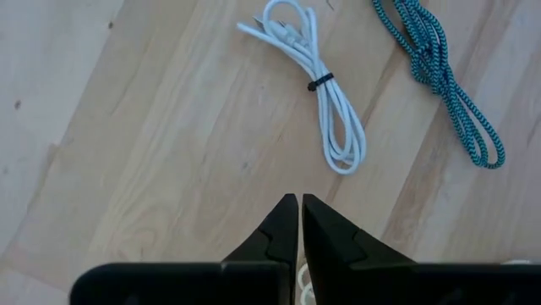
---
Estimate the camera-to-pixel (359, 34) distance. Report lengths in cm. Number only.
19.4
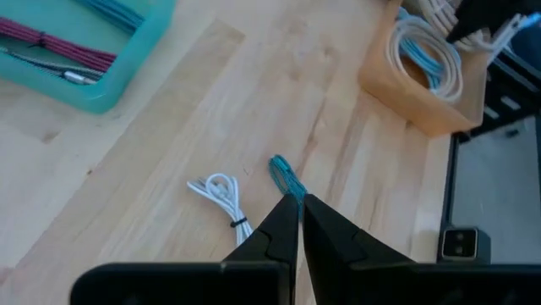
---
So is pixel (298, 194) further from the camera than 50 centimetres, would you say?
No
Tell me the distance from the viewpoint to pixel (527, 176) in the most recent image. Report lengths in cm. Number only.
193.2
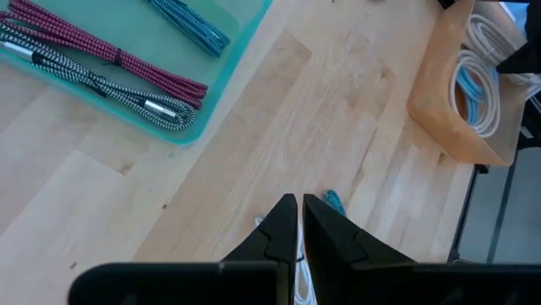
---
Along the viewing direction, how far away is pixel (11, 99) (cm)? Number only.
22.2
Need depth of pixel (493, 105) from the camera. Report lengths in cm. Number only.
45.9
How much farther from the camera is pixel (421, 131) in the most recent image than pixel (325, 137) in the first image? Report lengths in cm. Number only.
25.9
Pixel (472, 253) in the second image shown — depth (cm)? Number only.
33.2
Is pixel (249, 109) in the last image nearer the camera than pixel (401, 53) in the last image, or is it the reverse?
pixel (249, 109) in the last image
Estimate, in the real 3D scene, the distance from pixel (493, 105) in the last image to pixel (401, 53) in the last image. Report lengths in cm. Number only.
18.4
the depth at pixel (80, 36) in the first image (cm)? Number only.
19.1
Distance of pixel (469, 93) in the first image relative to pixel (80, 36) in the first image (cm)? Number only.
28.1
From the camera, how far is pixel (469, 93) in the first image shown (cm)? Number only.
19.6
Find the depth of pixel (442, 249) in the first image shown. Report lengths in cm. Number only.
19.7
